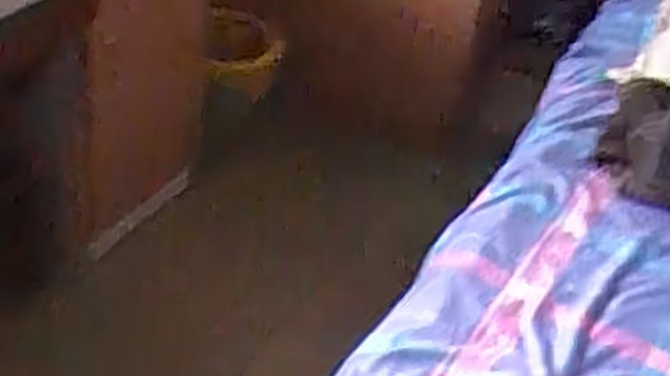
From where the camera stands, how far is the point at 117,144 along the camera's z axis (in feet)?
5.163

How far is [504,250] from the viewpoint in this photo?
1307 mm

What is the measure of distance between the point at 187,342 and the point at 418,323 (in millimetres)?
578

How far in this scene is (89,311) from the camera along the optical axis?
1550mm

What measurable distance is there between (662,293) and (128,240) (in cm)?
90.5

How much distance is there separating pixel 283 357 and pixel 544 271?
0.527m

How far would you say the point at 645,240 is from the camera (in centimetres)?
133.8

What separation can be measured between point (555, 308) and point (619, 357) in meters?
0.100

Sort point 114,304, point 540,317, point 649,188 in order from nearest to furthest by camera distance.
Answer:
point 540,317 < point 649,188 < point 114,304

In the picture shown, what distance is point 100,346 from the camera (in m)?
1.538

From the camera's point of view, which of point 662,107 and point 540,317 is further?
point 662,107

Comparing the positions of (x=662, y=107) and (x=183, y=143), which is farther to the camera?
(x=183, y=143)

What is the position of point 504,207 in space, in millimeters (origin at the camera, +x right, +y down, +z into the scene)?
(259, 30, 1429)

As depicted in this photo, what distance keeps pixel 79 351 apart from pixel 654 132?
993mm

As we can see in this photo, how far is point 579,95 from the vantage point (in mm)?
1634

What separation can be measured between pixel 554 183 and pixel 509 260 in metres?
0.235

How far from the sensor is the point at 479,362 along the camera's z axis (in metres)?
1.134

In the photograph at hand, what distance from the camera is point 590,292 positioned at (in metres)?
1.261

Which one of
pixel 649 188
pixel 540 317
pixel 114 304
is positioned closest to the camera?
pixel 540 317

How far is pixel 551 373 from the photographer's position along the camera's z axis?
114.6 cm

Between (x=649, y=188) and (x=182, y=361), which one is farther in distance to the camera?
(x=182, y=361)

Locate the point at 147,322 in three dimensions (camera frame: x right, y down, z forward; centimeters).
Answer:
(-31.9, 22.9, 160.4)

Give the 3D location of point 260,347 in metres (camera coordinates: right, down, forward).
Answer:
(-0.129, 0.275, 1.621)
